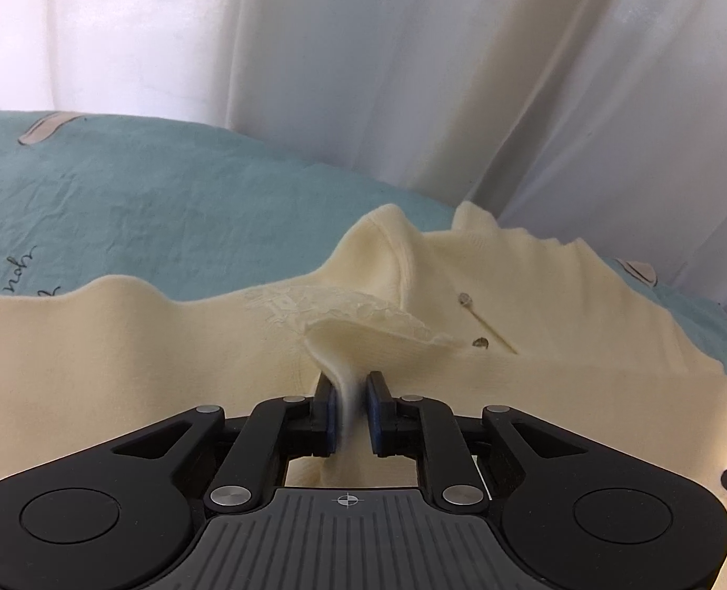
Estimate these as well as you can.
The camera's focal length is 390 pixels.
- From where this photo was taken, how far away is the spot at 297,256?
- 238 mm
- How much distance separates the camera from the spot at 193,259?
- 214 mm
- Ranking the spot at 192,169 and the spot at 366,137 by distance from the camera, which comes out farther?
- the spot at 366,137
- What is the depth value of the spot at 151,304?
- 167 mm
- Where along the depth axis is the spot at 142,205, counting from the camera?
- 226 mm
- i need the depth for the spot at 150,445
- 75 mm
